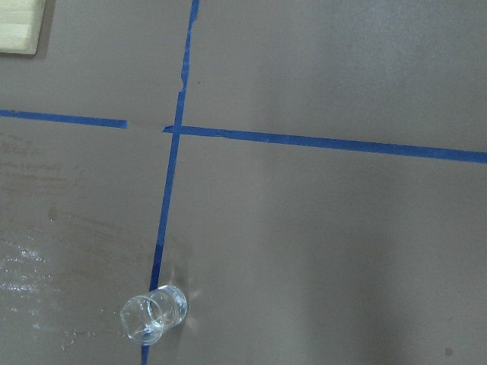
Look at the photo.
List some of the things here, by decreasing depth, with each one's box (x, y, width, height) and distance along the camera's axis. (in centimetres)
white wooden block: [0, 0, 46, 54], 48.0 cm
clear glass cup: [120, 285, 68, 60], 35.6 cm

